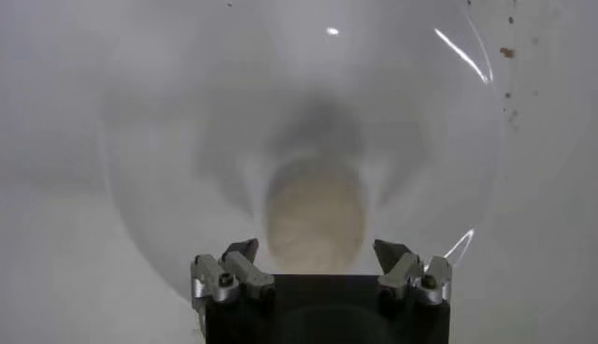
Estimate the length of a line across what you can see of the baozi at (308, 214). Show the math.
Physical size ~ 8.7 cm
Endpoints: (265, 216), (365, 212)
Apparent size = sqrt((365 - 265)**2 + (216 - 212)**2) = 100 px
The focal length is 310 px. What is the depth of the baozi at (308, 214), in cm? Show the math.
Depth = focal length * physical size / apparent size = 310 * 8.7 / 100 = 27.0 cm
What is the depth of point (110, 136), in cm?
23.9
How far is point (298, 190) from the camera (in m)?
0.260
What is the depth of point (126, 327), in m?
0.249
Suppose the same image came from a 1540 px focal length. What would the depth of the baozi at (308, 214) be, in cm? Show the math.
Depth = focal length * physical size / apparent size = 1540 * 8.7 / 100 = 134.0 cm
